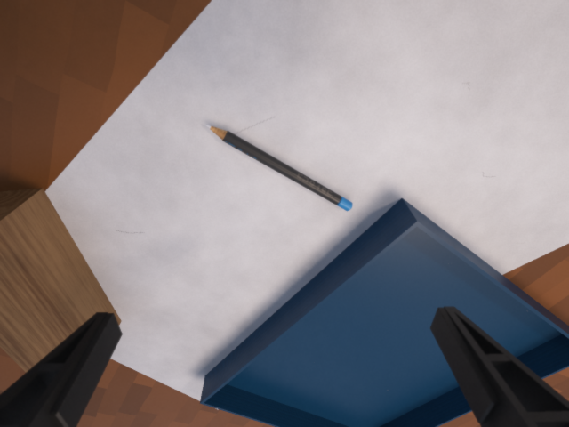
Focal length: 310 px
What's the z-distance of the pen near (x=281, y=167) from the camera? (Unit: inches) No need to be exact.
8 inches
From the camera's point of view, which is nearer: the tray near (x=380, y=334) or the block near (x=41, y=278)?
The block
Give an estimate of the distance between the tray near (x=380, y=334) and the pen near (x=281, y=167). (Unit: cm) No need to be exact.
21 centimeters
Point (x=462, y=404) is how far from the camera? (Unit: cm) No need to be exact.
36 centimeters
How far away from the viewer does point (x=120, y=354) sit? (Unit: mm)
326 millimeters
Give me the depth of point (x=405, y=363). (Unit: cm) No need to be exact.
34 centimeters
